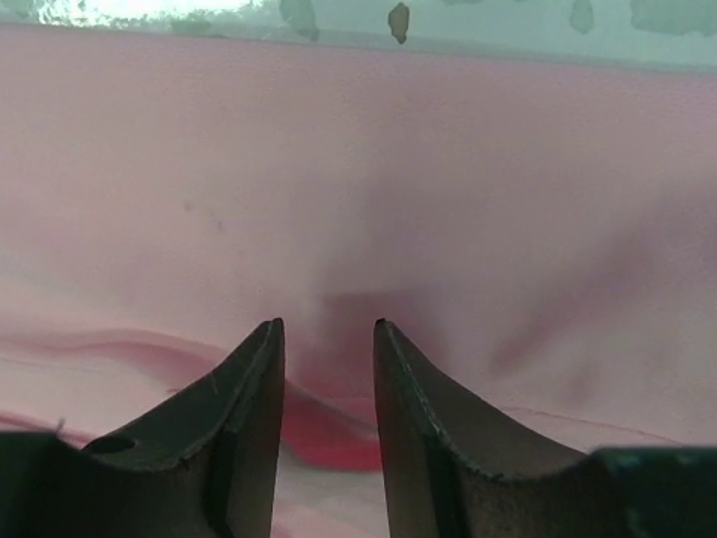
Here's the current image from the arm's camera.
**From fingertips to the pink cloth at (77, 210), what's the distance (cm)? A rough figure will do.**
approx. 9 cm

